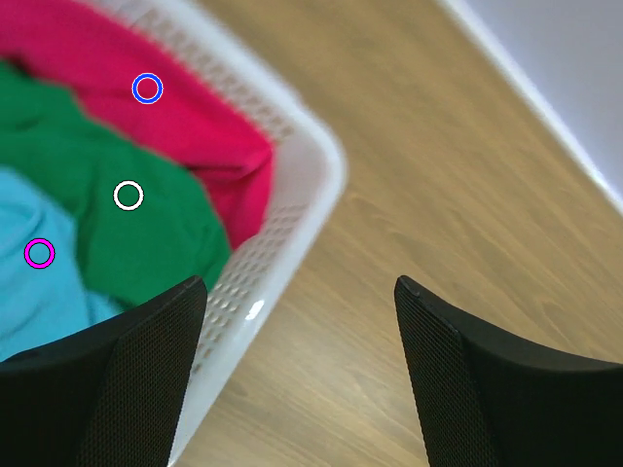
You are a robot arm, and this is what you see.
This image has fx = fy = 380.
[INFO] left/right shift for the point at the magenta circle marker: left 13.6 cm
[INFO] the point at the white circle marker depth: 23.0 cm
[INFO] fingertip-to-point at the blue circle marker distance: 19.5 cm
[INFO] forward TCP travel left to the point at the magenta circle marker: 3.8 cm
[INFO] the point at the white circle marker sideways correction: left 10.6 cm
